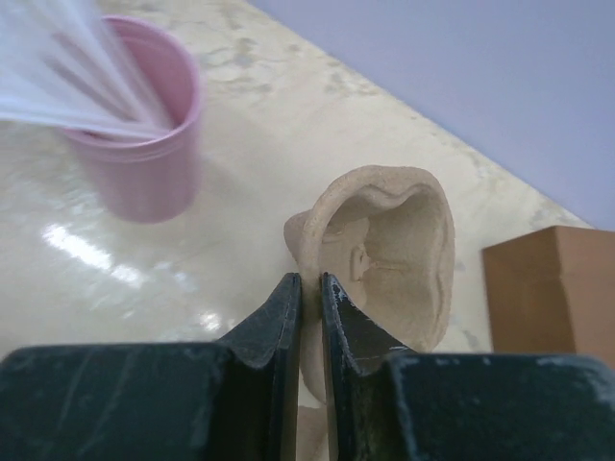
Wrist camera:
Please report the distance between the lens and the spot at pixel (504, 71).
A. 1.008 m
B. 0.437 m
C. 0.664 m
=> B
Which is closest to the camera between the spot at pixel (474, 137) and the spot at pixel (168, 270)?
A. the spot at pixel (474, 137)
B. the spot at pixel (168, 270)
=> B
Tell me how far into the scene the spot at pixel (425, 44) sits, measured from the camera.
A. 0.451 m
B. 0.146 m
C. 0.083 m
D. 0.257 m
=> A
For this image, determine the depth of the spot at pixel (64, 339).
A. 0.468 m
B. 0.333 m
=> B
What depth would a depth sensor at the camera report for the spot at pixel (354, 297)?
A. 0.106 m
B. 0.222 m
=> B
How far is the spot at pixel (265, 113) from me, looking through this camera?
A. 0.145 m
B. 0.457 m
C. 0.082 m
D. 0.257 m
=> B
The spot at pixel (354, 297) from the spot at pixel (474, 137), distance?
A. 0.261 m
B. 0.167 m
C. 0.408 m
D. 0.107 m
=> C
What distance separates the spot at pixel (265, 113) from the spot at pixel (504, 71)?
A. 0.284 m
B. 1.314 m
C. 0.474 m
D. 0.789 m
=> A
